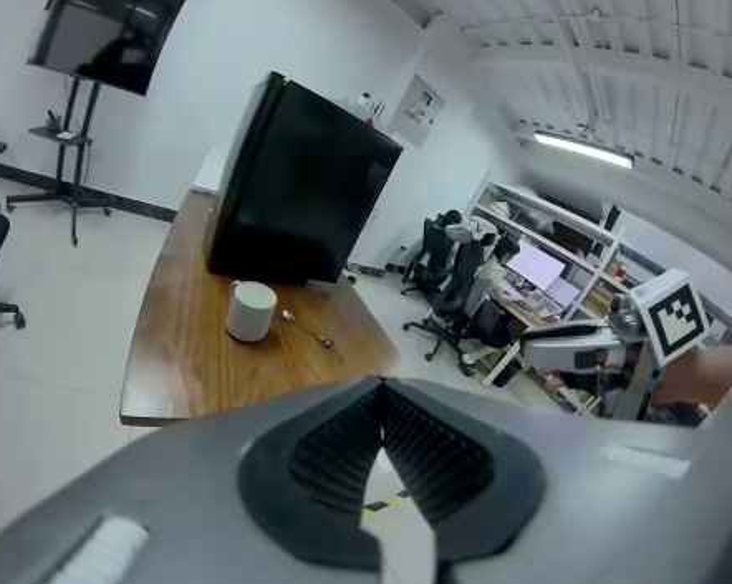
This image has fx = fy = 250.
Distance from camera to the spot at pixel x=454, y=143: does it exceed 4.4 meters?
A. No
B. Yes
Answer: A. No
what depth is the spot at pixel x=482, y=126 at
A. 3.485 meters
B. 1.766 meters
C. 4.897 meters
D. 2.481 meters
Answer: D. 2.481 meters
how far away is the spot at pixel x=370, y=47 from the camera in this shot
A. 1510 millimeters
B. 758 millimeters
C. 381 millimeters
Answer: A. 1510 millimeters
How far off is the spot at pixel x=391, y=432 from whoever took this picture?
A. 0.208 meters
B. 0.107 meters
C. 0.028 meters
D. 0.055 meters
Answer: B. 0.107 meters
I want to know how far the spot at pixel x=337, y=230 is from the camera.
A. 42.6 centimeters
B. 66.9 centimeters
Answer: B. 66.9 centimeters
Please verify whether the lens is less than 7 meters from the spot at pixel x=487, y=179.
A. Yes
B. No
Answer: A. Yes
